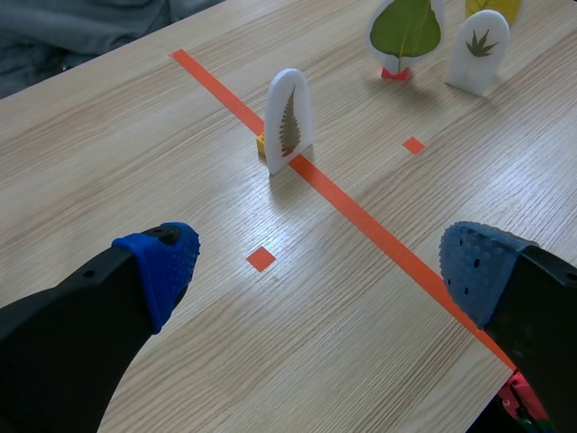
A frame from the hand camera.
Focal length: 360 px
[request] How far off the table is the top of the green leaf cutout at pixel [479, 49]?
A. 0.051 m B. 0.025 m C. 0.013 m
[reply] A.
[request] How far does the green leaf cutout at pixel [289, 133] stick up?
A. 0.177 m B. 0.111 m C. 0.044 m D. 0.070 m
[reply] D.
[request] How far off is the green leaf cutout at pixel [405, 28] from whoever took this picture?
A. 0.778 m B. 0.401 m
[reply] B.
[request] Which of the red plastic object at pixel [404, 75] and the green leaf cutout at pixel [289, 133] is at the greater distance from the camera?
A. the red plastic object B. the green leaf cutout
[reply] A.
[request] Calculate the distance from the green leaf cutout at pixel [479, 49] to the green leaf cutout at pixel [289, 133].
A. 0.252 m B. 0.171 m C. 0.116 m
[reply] A.
